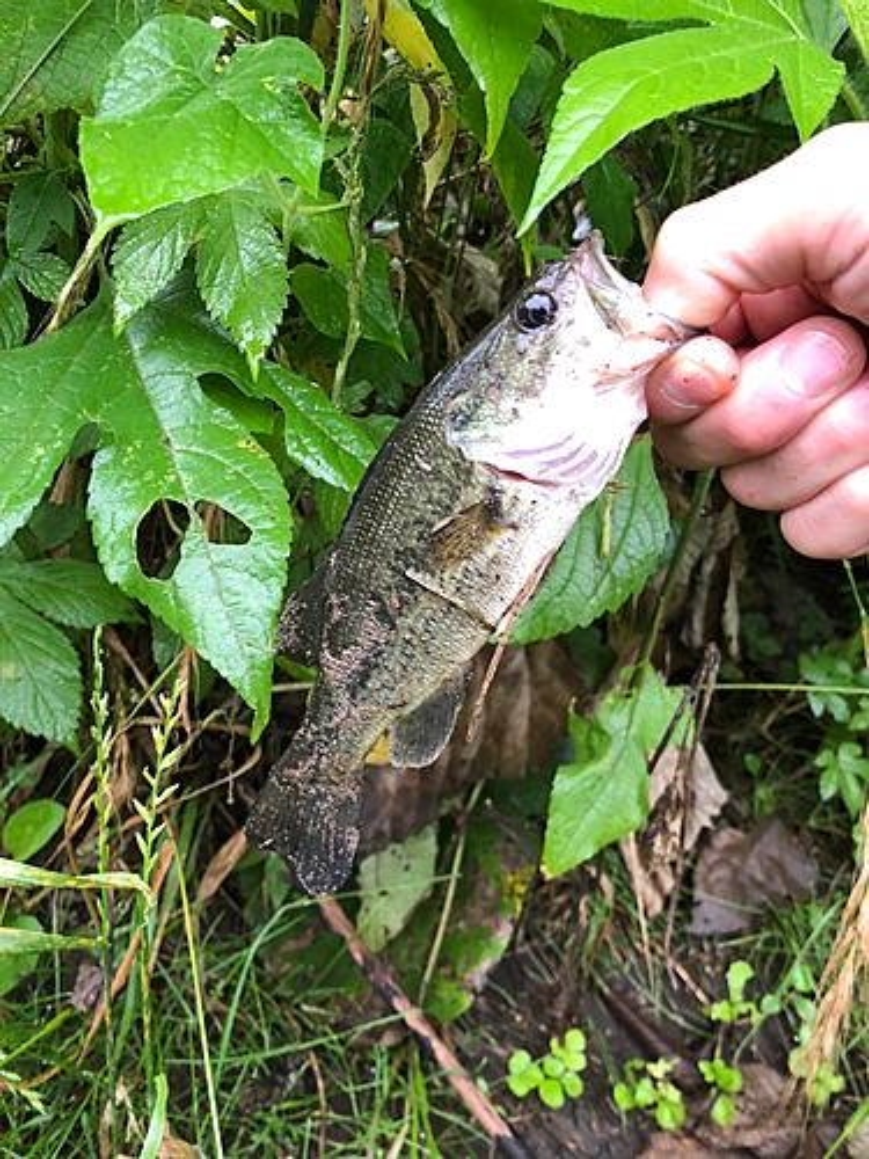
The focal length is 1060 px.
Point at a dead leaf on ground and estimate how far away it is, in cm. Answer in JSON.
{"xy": [490, 747], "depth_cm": 45.3}
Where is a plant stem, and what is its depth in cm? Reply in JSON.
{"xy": [677, 562], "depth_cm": 39.0}
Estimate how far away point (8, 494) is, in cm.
24.0
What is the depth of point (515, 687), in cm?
44.9
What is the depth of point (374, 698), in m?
0.287
